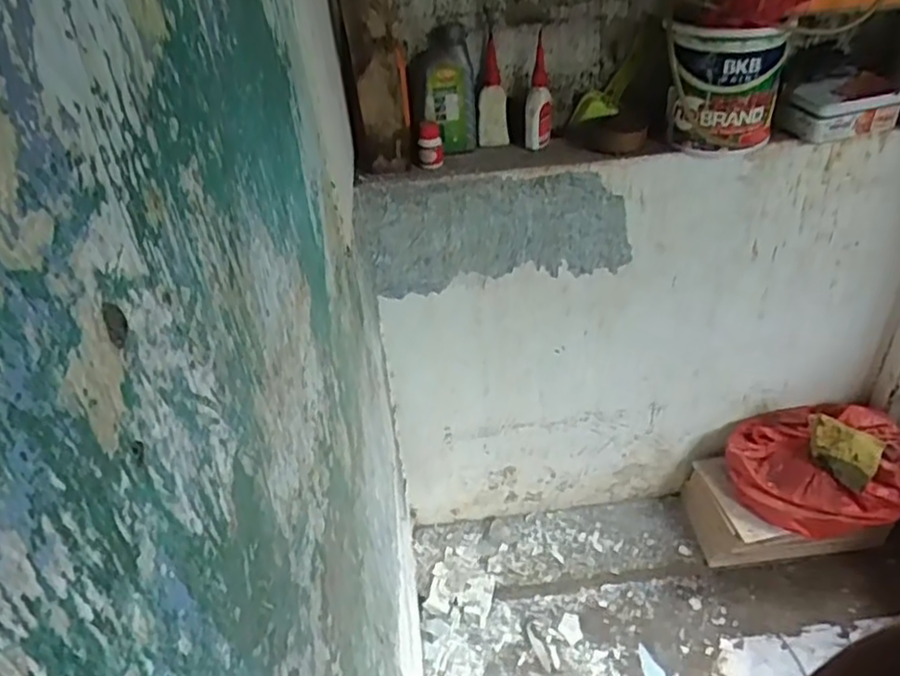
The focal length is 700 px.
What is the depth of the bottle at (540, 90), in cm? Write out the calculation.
Edge pixels: (539, 29), (539, 149)
Actual span ≈ 20.6 cm
Span in pixels = 149 − 29 = 120 px
Depth = focal length × actual span ÷ span in pixels = 700 × 20.6 ÷ 120 = 120.2 cm
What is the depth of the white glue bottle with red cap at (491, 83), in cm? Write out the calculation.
Edge pixels: (491, 33), (490, 148)
Actual span ≈ 19.9 cm
Span in pixels = √((491 − 490)² + (148 − 33)²) = 115 px
Depth = focal length × actual span ÷ span in pixels = 700 × 19.9 ÷ 115 = 121.1 cm
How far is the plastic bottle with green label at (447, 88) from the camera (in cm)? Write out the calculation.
Edge pixels: (438, 26), (447, 154)
Actual span ≈ 21.8 cm
Span in pixels = √((447 − 438)² + (154 − 26)²) = 128 px
Depth = focal length × actual span ÷ span in pixels = 700 × 21.8 ÷ 128 = 119.2 cm
